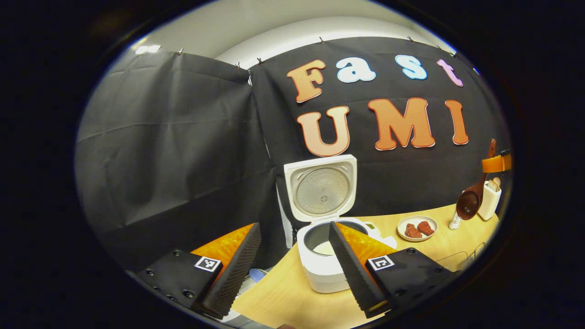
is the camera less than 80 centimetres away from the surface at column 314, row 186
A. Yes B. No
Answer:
A.
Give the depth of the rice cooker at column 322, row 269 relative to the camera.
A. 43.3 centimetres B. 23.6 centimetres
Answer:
B.
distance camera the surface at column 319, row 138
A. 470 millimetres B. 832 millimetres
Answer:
B.
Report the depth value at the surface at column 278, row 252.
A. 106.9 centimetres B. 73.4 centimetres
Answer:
A.
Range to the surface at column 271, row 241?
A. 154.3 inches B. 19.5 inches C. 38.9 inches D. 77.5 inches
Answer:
C.
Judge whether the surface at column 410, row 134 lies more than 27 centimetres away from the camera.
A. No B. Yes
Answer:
B.
